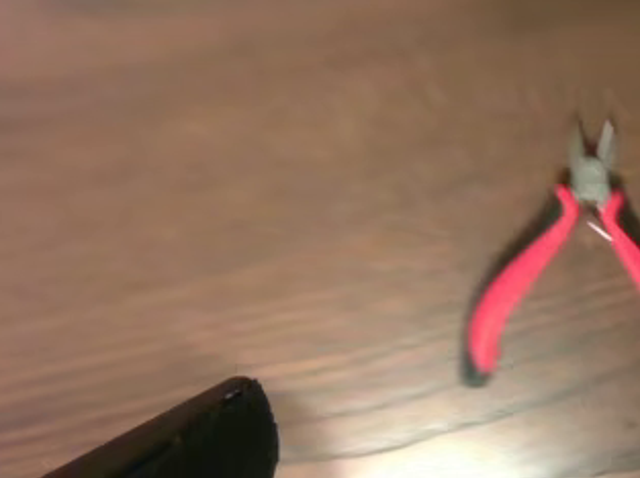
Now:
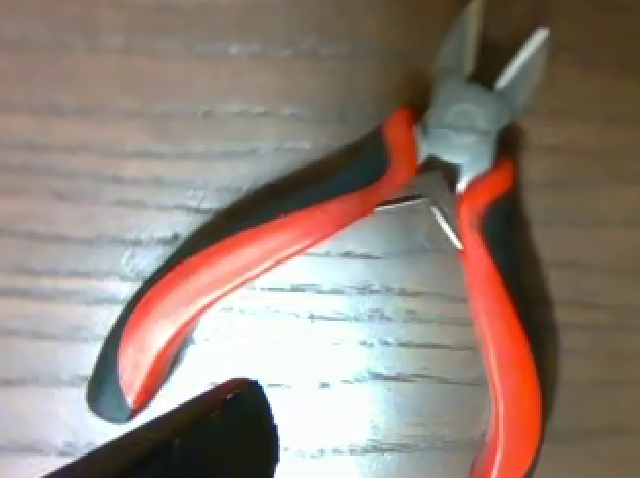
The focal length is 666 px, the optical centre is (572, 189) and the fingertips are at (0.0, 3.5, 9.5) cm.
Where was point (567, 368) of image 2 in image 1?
out of view
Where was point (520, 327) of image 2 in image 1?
out of view
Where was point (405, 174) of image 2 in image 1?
[574, 212]
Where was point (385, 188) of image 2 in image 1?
[568, 222]
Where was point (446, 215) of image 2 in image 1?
[599, 226]
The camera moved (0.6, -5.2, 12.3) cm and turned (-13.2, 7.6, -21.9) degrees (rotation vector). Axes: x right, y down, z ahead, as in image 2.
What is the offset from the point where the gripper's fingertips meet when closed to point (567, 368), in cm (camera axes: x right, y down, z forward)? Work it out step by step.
Same point in image 1: out of view, so can't triangulate
Depth ≈ 15.0 cm
Right of the camera = (x - centre x) * depth / focal length = (567 - 572) * 15.0 / 666 = -0.1 cm
Down from the camera = (y - centre y) * depth / focal length = (368 - 189) * 15.0 / 666 = 4.0 cm
Offset = (right, down, depth) - fingertips = (-0.1, 4.0, 15.0) - (0.0, 3.5, 9.5) = (-0.1, 0.5, 5.5) cm
Between the fingers? no
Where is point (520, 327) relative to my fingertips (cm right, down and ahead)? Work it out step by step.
Same point in image 1: out of view, so can't triangulate
Depth ≈ 13.5 cm
Right of the camera = (x - centre x) * depth / focal length = (520 - 572) * 13.5 / 666 = -1.1 cm
Down from the camera = (y - centre y) * depth / focal length = (327 - 189) * 13.5 / 666 = 2.8 cm
Offset = (right, down, depth) - fingertips = (-1.1, 2.8, 13.5) - (0.0, 3.5, 9.5) = (-1.1, -0.7, 4.0) cm
Between the fingers? no
